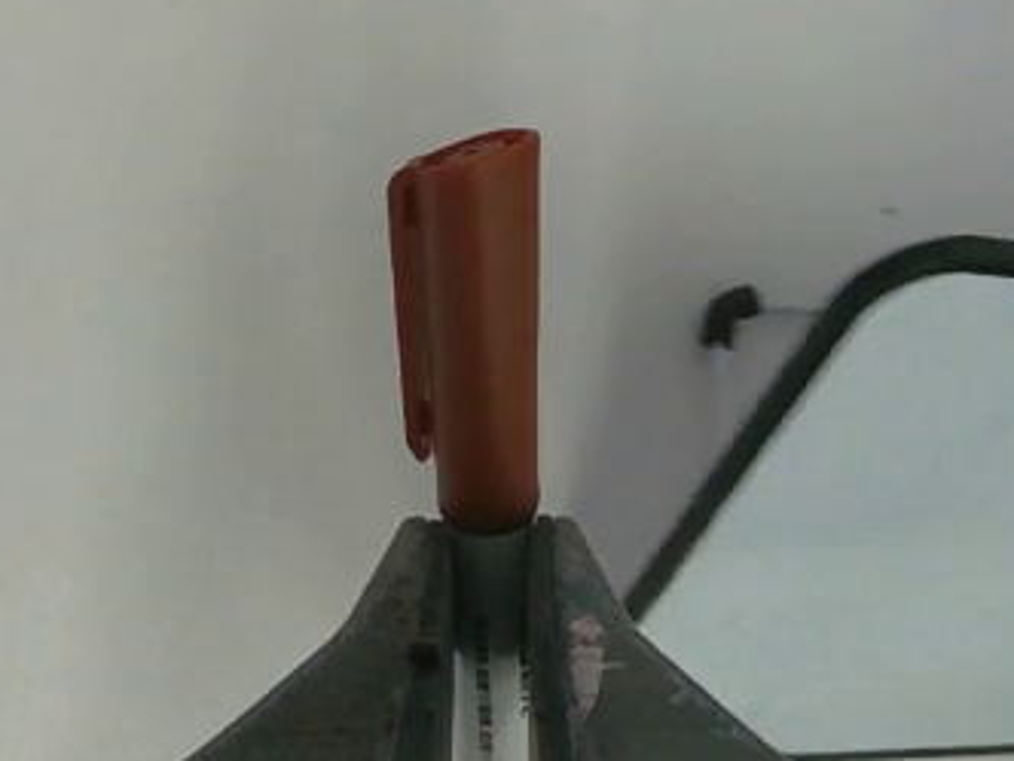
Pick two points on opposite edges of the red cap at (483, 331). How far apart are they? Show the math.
True size ≈ 1.4 cm
Endpoints: (398, 331), (539, 331)
Size in the image = 539 - 398 = 141 px
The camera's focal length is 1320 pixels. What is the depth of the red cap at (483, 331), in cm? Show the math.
Depth = focal length * true size / size in the image = 1320 * 1.4 / 141 = 13.1 cm
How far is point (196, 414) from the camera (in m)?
0.37
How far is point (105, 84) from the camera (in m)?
0.37
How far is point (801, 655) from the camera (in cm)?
34.4
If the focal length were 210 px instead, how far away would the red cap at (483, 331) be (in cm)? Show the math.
Depth = focal length * true size / size in the image = 210 * 1.4 / 141 = 2.1 cm
